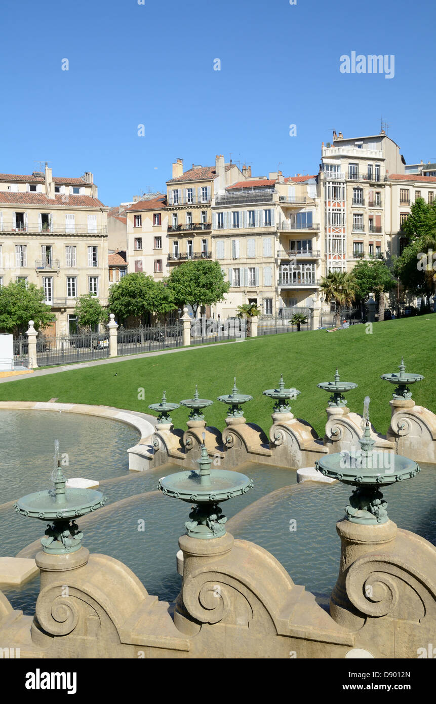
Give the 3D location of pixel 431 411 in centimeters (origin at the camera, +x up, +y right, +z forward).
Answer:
(-177, 641, 1853)

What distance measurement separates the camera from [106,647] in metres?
7.48

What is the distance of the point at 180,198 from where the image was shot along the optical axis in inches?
2918

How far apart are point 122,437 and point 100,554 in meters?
15.4

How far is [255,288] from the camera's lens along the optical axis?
230 ft

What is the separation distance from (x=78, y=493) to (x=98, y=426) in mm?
17638

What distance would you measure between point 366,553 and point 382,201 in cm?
7164

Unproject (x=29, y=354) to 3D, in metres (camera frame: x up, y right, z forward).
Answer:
(-0.19, -13.05, 42.69)

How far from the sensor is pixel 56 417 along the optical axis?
27.9 metres

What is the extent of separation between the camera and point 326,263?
70938mm

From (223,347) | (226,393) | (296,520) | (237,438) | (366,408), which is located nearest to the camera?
(366,408)

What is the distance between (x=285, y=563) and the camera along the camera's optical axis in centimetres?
1000

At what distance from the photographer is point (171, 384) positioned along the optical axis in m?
30.4

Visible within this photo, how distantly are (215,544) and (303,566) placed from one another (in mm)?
2930

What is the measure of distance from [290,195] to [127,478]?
57.8 metres

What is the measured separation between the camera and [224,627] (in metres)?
7.36

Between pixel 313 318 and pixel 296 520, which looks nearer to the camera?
pixel 296 520

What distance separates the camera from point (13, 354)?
43.5 metres

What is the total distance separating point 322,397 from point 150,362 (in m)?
14.9

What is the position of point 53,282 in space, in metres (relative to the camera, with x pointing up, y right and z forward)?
(7.18, -17.03, 63.97)

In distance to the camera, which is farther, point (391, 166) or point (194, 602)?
point (391, 166)

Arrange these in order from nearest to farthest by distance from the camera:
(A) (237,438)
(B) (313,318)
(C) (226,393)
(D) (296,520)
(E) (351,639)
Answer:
(E) (351,639)
(D) (296,520)
(A) (237,438)
(C) (226,393)
(B) (313,318)

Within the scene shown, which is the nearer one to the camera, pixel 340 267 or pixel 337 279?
pixel 337 279
